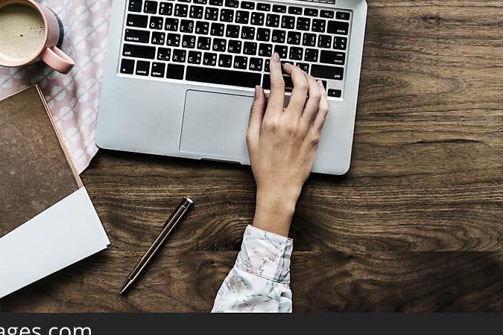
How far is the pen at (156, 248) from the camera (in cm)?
77.7
